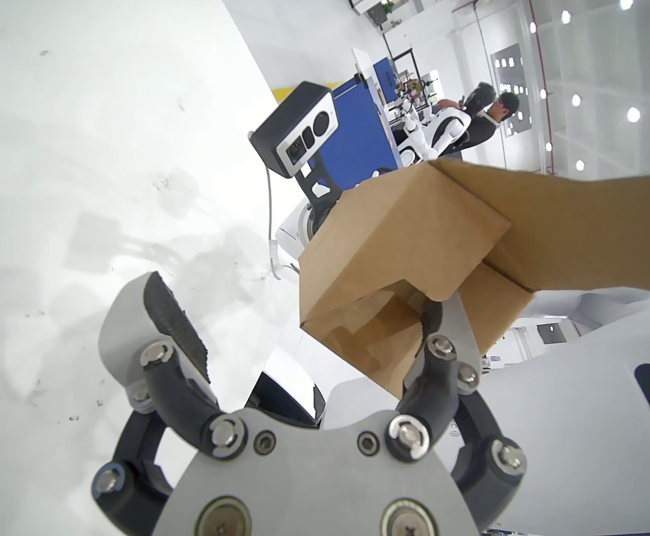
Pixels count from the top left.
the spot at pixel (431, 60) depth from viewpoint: 511.9 centimeters.
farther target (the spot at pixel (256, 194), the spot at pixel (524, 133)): The spot at pixel (524, 133).
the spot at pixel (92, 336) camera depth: 21.1 centimeters.
